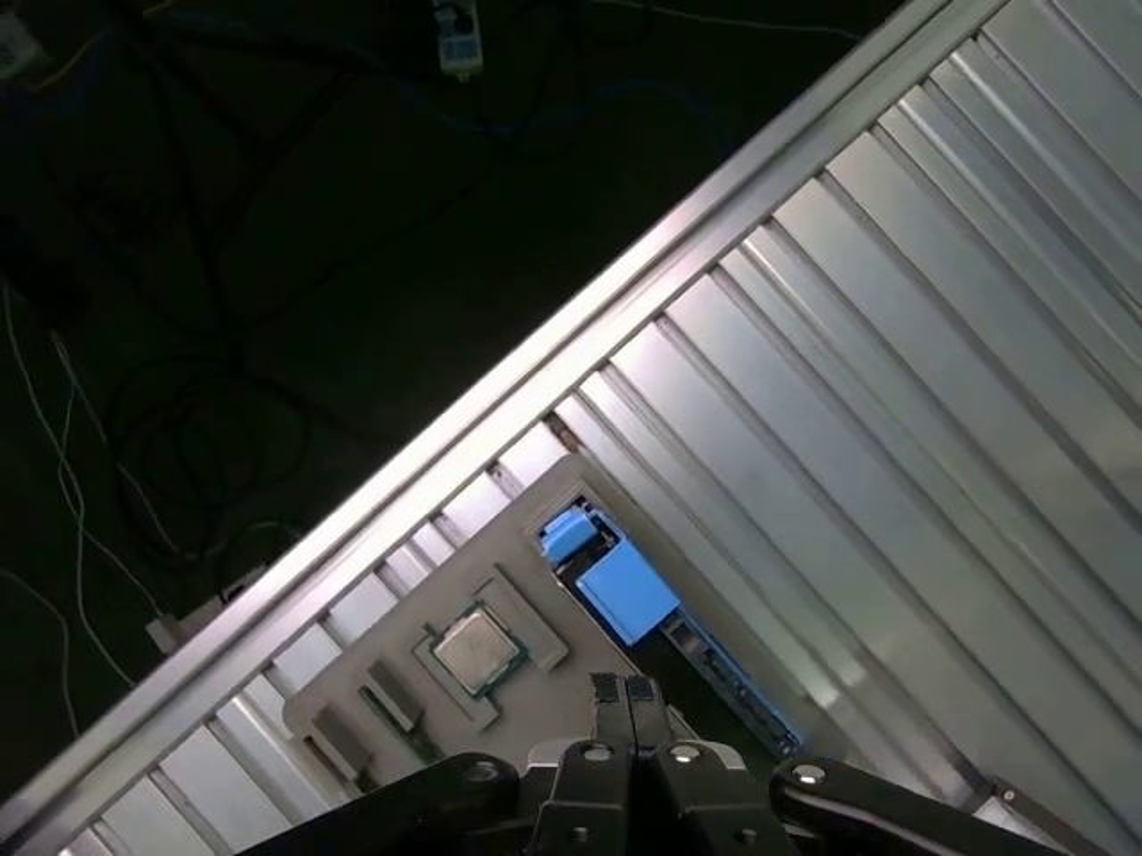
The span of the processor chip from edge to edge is 3.5cm.
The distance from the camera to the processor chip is 35.3cm.
